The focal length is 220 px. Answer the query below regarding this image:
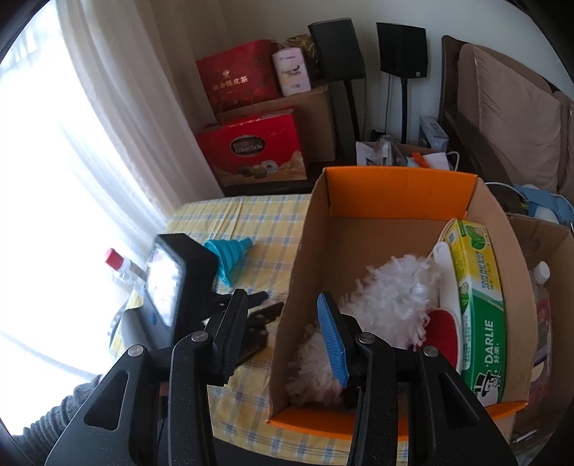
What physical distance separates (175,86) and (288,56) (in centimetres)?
34.6

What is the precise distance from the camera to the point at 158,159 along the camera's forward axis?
478 mm

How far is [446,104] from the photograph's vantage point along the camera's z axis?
0.616m

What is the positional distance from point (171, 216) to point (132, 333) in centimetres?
41.0

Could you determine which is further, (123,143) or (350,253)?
(123,143)

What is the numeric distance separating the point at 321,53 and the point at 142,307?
778mm

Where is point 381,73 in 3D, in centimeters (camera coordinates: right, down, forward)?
(41.8, -69.2, 66.2)

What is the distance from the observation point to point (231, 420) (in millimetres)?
190

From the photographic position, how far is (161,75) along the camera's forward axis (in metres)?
0.373

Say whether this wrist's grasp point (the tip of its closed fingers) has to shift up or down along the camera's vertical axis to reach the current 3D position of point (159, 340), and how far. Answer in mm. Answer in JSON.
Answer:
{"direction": "down", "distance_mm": 40}

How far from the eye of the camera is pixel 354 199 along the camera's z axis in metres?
0.307

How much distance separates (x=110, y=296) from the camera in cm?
49.3

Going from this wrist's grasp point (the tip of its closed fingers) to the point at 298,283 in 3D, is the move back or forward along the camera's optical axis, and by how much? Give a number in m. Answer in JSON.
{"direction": "forward", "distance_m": 0.076}

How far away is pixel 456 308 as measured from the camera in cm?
17.4

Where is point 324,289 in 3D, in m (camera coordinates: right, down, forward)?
(0.056, 0.065, 0.274)

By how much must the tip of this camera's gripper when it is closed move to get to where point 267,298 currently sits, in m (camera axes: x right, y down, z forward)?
(-0.019, 0.040, 0.148)

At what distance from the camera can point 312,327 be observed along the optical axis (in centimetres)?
22.0

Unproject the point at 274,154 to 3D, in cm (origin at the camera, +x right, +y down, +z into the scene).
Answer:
(-2.2, -26.0, 65.2)

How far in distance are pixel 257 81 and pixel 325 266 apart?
1.890ft

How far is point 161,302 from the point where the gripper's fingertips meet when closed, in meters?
0.091

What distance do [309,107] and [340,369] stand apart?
69.4cm

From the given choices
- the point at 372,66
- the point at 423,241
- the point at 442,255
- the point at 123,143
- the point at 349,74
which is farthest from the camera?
the point at 372,66

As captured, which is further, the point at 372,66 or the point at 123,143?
the point at 372,66

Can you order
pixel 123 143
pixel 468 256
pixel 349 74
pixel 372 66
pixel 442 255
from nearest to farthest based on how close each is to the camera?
pixel 468 256
pixel 442 255
pixel 123 143
pixel 349 74
pixel 372 66

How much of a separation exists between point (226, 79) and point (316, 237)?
59.4 centimetres

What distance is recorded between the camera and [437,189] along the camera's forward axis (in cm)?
25.0

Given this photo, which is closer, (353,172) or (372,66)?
(353,172)
